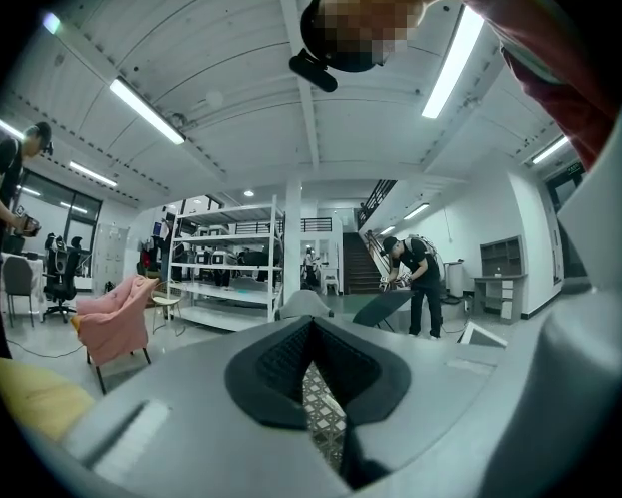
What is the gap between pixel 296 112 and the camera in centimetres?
151.5

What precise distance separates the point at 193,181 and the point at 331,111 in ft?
10.353

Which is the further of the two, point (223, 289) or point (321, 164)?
point (321, 164)

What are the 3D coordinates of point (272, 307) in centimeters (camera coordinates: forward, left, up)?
(175.5, 46.2, -71.3)

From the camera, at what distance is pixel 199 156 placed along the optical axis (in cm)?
196.9

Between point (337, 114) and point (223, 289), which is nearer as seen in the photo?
point (337, 114)

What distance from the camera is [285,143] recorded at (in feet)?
6.897

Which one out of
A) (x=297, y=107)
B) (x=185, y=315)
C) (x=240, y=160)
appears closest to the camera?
(x=297, y=107)

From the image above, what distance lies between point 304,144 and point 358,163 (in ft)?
3.354

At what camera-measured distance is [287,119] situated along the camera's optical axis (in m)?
1.621

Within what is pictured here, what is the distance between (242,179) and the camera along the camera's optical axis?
2.647 metres

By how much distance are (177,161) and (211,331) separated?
2.952 meters

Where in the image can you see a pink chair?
[115, 322]

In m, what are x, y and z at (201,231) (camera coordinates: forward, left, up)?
(2.020, 1.682, 0.255)

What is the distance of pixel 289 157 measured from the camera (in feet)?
8.072

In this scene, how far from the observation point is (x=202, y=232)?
202.9cm

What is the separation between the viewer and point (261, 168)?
2.635 meters

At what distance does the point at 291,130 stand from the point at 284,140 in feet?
0.795
